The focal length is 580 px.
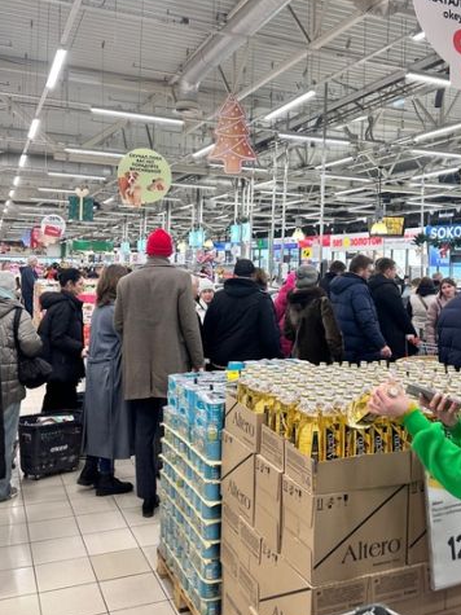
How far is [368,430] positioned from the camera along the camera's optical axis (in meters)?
1.97

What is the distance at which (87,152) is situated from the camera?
38.2 feet

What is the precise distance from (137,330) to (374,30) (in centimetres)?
746

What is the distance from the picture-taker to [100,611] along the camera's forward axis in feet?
10.1

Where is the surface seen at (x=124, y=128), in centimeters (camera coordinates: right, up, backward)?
(-271, 460, -1475)

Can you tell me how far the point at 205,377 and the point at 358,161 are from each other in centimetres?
1501

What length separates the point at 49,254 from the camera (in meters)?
42.8

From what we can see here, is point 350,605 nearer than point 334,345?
Yes

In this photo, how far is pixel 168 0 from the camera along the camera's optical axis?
26.8 ft

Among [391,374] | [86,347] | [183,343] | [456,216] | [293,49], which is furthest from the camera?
[456,216]

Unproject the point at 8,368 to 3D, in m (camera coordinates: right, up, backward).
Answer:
(-1.36, -0.37, -3.63)

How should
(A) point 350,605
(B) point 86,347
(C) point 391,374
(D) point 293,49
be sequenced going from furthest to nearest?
(D) point 293,49 > (B) point 86,347 > (C) point 391,374 > (A) point 350,605

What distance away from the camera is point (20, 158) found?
16.5 metres

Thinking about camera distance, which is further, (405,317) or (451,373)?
(405,317)

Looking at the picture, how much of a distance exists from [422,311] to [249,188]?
9.56m

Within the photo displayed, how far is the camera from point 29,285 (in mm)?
12452

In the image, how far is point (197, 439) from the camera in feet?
9.19

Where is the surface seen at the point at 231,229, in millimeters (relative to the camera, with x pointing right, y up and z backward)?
(20, 2136, -15848)

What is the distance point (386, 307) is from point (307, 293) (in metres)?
1.30

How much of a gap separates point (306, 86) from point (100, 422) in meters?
8.57

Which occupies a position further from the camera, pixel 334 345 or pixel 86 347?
pixel 86 347

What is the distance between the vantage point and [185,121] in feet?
33.1

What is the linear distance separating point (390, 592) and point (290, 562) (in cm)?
34
